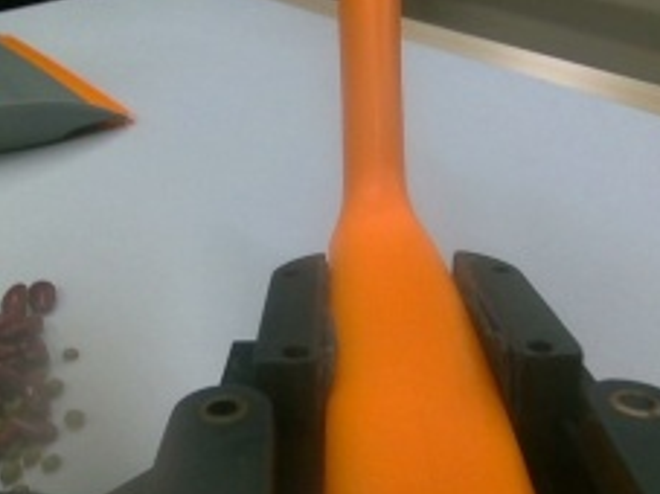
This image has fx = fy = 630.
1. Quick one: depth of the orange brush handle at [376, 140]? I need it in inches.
I'd estimate 5 inches.
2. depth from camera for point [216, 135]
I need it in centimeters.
33 centimeters, roughly.
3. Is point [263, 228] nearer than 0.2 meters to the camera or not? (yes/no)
no
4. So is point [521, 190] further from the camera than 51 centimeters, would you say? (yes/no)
no
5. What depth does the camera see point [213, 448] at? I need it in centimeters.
Its depth is about 6 centimeters.
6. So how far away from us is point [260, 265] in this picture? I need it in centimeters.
The camera is 24 centimeters from point [260, 265].
